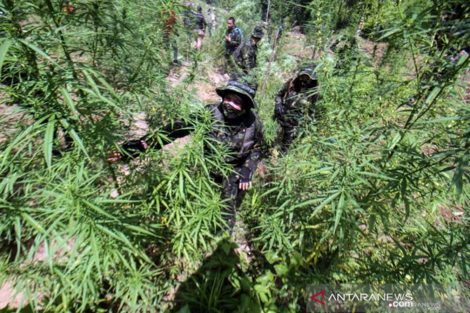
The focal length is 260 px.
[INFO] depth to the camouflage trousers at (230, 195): 2.06 metres
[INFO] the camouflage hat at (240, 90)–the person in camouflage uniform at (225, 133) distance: 0.32 metres
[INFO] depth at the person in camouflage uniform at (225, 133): 1.90 metres
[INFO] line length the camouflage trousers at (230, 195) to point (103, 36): 1.35 metres
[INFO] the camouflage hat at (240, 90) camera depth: 1.84 metres
